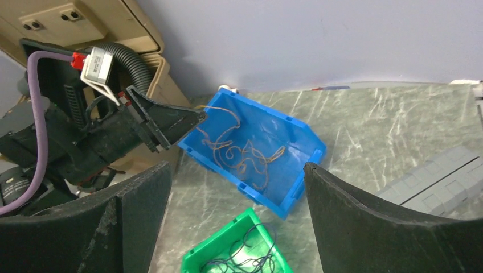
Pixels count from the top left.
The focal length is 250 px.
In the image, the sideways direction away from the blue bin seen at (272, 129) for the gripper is left.
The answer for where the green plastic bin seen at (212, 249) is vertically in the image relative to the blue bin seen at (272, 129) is down.
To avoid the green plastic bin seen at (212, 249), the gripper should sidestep right.
